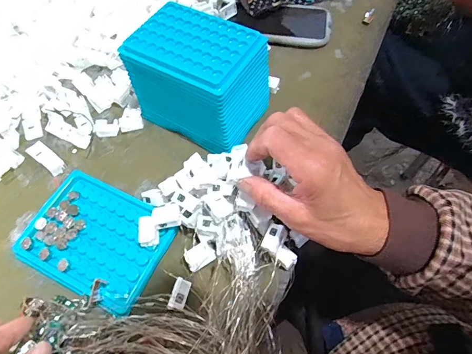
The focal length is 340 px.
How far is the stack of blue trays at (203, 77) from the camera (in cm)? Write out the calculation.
Edges: (124, 40), (266, 111)
Actual span ~ 17.8 cm
Span in pixels = sqrt((266 - 124)**2 + (111 - 40)**2) = 159 px
Depth = focal length * actual span / span in pixels = 340 * 17.8 / 159 = 38.1 cm
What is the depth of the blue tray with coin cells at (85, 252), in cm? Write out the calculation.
Edges: (40, 208), (152, 274)
Actual span ~ 12.9 cm
Span in pixels = sqrt((152 - 40)**2 + (274 - 208)**2) = 130 px
Depth = focal length * actual span / span in pixels = 340 * 12.9 / 130 = 33.7 cm
